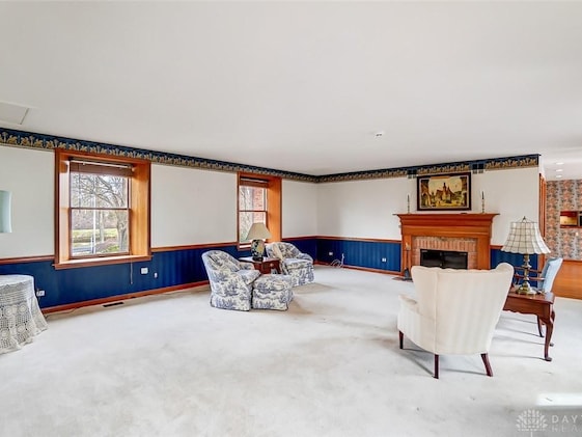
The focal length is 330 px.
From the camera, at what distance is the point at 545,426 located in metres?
2.06

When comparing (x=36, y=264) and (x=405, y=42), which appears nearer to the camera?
(x=405, y=42)

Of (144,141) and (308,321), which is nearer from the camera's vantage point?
(308,321)

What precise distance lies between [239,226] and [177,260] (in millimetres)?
1530

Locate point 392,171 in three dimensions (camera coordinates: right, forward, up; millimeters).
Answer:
(2374, 7514, 1087)

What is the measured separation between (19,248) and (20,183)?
86cm

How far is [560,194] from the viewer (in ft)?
32.0

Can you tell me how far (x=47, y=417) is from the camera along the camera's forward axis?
222 centimetres

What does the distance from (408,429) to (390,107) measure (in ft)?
9.12

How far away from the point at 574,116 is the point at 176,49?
13.4ft

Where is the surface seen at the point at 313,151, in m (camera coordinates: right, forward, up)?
(0.40, 5.56, 1.15)

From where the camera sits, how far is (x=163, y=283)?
5.79m

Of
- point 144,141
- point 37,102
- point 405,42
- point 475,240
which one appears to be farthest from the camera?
point 475,240

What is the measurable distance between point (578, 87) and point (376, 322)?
3.09 m

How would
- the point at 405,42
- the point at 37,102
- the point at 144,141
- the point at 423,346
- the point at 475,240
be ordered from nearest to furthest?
the point at 405,42 < the point at 423,346 < the point at 37,102 < the point at 144,141 < the point at 475,240

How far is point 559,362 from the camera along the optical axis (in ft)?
9.69

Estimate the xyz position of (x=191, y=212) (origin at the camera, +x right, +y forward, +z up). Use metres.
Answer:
(-1.86, 6.13, 0.12)

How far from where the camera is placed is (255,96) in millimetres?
3025

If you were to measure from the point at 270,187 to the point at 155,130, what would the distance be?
13.0ft

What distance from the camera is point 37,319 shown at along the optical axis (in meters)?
3.81

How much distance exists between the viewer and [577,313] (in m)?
4.44

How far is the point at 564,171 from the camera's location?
314 inches
